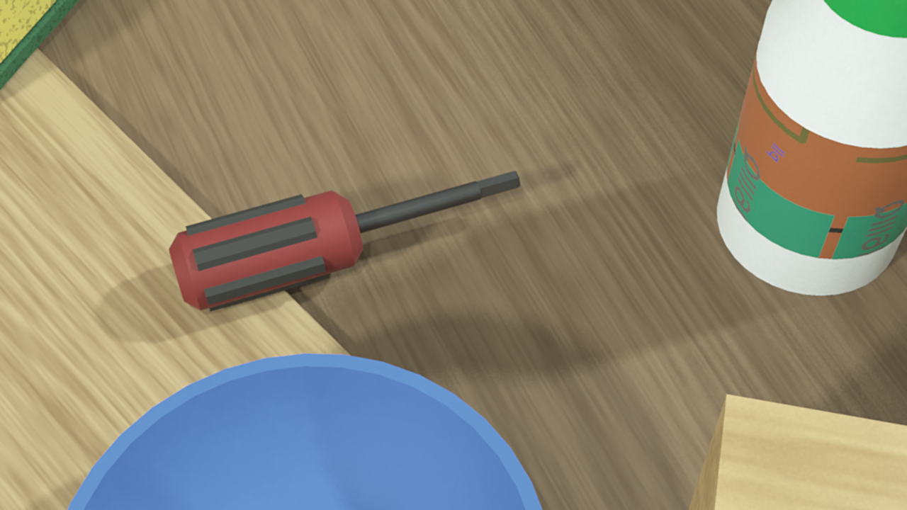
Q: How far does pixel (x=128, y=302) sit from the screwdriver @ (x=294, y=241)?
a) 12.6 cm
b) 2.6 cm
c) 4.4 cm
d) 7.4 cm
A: c
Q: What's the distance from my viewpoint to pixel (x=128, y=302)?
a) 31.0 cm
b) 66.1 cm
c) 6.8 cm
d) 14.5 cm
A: a
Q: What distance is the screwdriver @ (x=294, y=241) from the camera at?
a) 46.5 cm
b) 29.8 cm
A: b
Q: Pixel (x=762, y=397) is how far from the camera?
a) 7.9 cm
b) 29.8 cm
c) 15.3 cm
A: b
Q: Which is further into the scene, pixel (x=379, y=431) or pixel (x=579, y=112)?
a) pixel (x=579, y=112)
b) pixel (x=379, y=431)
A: a
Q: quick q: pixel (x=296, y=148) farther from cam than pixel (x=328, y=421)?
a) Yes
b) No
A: a
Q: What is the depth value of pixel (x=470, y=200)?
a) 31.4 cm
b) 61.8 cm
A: a
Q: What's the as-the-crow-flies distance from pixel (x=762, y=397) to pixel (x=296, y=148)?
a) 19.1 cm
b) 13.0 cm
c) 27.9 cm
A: b
